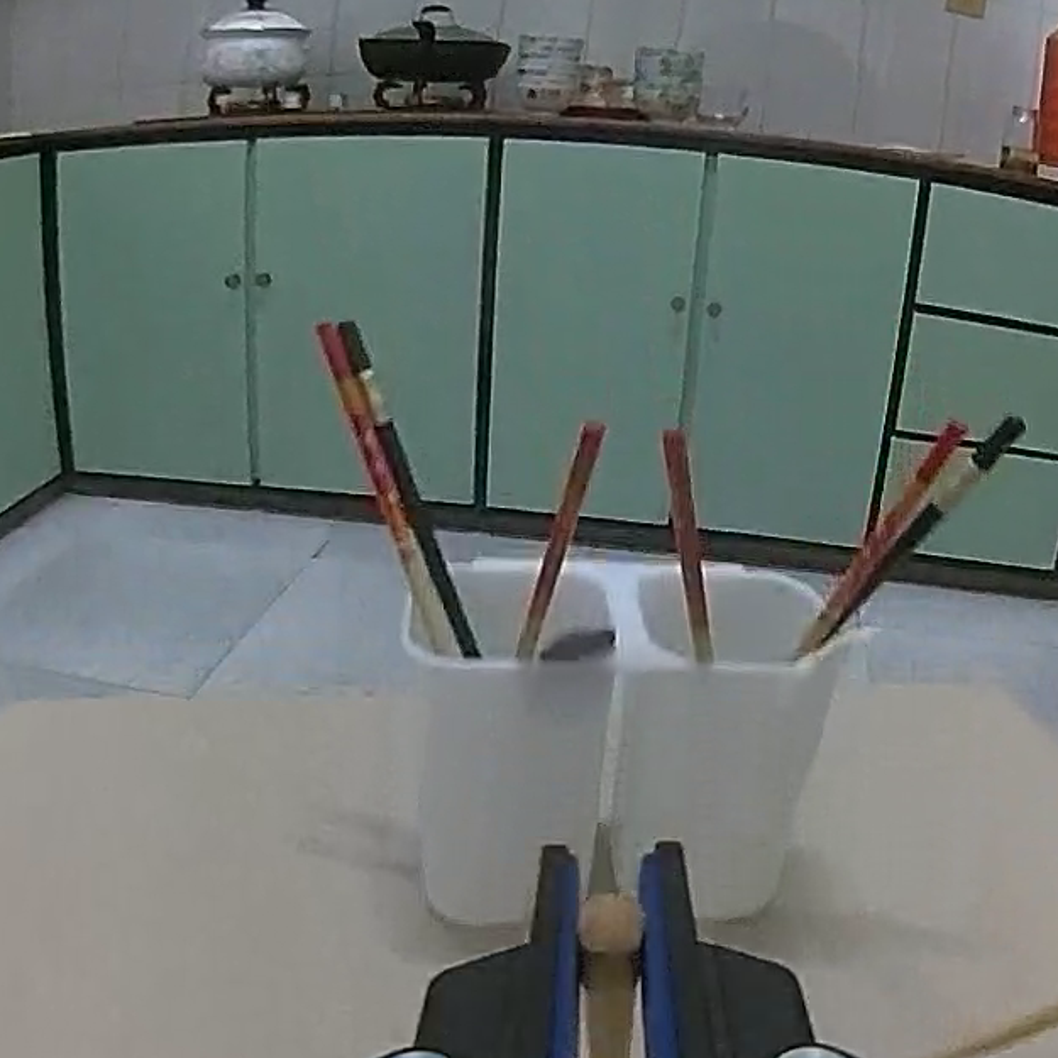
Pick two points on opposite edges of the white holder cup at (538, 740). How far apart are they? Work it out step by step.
True span ≈ 6.2 cm
Edges: (423, 749), (607, 735)
Span in the image = √((607 - 423)² + (749 - 735)²) = 185 px
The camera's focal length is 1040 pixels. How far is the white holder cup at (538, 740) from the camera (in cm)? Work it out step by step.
Distance from the camera = focal length × true span / span in the image = 1040 × 6.2 / 185 = 34.9 cm
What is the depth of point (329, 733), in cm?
48.6
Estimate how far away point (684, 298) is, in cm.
172.7
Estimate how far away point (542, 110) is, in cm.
170.4
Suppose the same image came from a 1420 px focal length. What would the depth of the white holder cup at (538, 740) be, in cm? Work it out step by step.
Distance from the camera = focal length × true span / span in the image = 1420 × 6.2 / 185 = 47.6 cm
